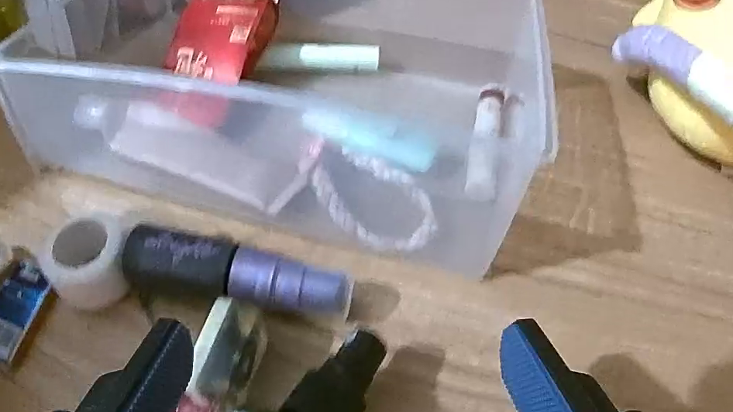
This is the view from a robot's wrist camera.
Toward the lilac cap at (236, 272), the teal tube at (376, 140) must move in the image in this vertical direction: down.
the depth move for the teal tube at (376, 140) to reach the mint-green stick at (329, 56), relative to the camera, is farther
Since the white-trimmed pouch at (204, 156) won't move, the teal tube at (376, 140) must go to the left in the image to meet it.
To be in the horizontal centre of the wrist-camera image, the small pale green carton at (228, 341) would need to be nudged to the right.
